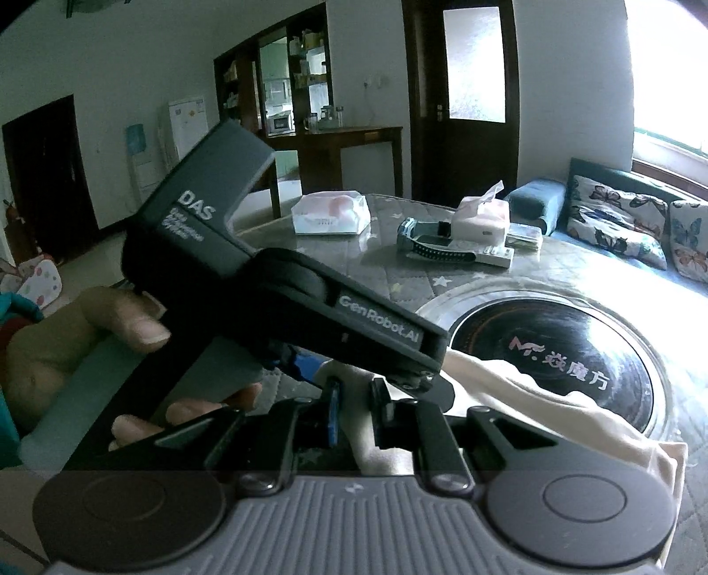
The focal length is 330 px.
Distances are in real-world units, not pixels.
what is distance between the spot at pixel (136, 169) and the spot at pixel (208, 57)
roughly 1.85 meters
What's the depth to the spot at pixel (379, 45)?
roughly 2.01 meters
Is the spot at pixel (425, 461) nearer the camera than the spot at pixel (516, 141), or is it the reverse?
the spot at pixel (425, 461)
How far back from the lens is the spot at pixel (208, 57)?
roughly 3.20 meters
